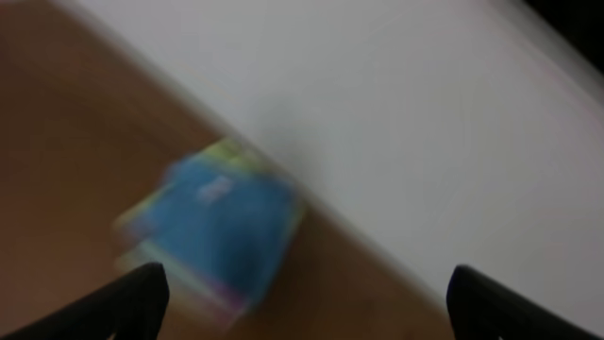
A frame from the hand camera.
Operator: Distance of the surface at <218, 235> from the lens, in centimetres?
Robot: The camera is 35.0 centimetres from the surface at <218, 235>.
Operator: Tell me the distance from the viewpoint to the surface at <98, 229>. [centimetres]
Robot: About 37.1 centimetres.
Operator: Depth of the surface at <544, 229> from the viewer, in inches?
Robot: It's 17.7 inches away.
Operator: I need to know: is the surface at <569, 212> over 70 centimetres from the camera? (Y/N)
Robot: N
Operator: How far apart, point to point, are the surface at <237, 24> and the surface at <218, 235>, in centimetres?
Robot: That's roughly 30.6 centimetres.
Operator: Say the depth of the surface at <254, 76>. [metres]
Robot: Depth: 0.486 metres.
